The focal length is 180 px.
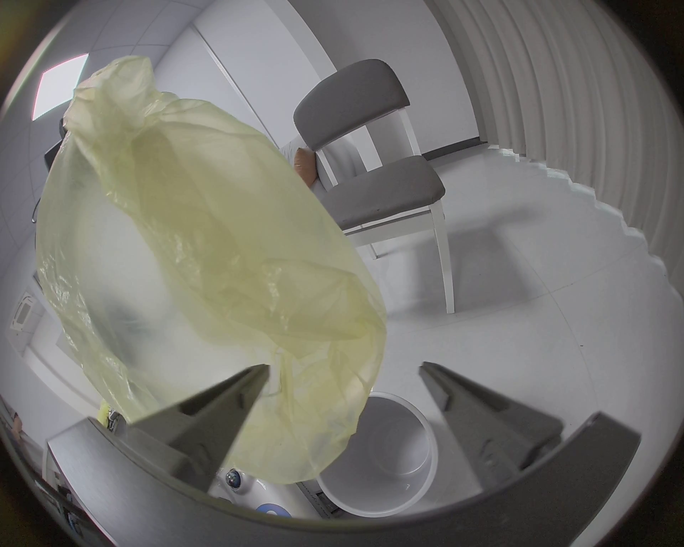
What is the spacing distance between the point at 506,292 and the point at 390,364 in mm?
468

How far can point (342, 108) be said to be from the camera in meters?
0.484

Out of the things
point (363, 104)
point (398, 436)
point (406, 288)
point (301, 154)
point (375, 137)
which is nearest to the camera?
point (398, 436)

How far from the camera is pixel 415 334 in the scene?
1.919ft

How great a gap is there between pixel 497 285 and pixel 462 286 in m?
0.131

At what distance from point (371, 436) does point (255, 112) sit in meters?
2.602

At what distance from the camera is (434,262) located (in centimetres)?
75.0

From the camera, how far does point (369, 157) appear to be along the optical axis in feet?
3.701

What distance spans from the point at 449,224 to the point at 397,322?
602 mm

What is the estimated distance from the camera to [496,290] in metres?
0.520

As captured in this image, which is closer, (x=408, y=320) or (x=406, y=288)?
(x=408, y=320)

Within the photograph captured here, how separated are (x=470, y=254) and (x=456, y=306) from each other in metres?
0.262

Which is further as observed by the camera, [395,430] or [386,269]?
[386,269]

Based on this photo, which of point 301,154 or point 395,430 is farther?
point 301,154

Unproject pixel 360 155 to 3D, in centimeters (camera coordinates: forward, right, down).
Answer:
(112.5, 13.0, -81.4)

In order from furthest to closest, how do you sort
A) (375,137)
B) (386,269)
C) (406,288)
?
1. (375,137)
2. (386,269)
3. (406,288)

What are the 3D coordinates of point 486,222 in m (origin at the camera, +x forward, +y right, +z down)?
(0.734, 0.708, -0.249)

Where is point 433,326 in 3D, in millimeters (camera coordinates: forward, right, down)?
(569, 309, 178)

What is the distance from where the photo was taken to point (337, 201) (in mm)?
503

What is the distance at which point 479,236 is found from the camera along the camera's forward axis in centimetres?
70.8

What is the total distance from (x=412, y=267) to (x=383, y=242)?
0.287m

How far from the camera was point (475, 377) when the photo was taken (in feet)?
1.298

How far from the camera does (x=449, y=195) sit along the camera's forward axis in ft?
3.406
